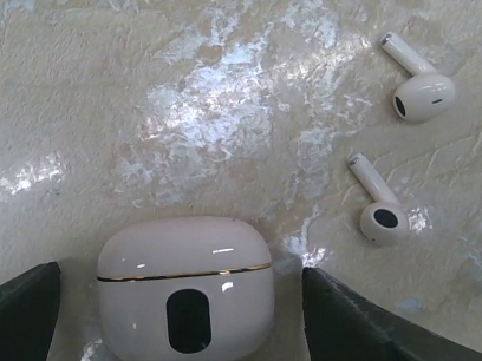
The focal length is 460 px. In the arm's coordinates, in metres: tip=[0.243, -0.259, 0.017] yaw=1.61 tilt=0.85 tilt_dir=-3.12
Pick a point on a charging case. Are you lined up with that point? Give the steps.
Charging case: pixel (186, 284)
Where the gripper would land if lowered straight down: (179, 276)
Gap right in the picture ≈ 0.002 m
Gap up in the picture ≈ 0.000 m
Picture right, in the arm's axes = (cos(yaw), sin(yaw)) = (cos(1.61), sin(1.61)) = (-0.039, 0.999)
Picture up, in the arm's axes = (-sin(yaw), cos(yaw)) = (-0.999, -0.039)
Move = gap right × picture right + gap up × picture up = 0.002 × (-0.039, 0.999) + 0.000 × (-0.999, -0.039) = (0.000, 0.002) m
Target = tip + move = (0.243, -0.259) + (0.000, 0.002) = (0.243, -0.257) m
Length of the move = √(0.000² + 0.002²) = 0.002 m
Lined up (within 0.02 m)? 0.002 < 0.02, so yes
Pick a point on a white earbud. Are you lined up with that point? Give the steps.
White earbud: pixel (427, 93)
Where the gripper would land if lowered straight down: (179, 276)
Gap right in the picture ≈ 0.077 m
Gap up in the picture ≈ 0.059 m
Picture right, in the arm's axes = (cos(yaw), sin(yaw)) = (cos(1.61), sin(1.61)) = (-0.039, 0.999)
Picture up, in the arm's axes = (-sin(yaw), cos(yaw)) = (-0.999, -0.039)
Move = gap right × picture right + gap up × picture up = 0.077 × (-0.039, 0.999) + 0.059 × (-0.999, -0.039) = (-0.062, 0.075) m
Target = tip + move = (0.243, -0.259) + (-0.062, 0.075) = (0.181, -0.184) m
Length of the move = √((-0.062)² + 0.075²) = 0.097 m
Lined up (within 0.02 m)? 0.097 ≥ 0.02, so no
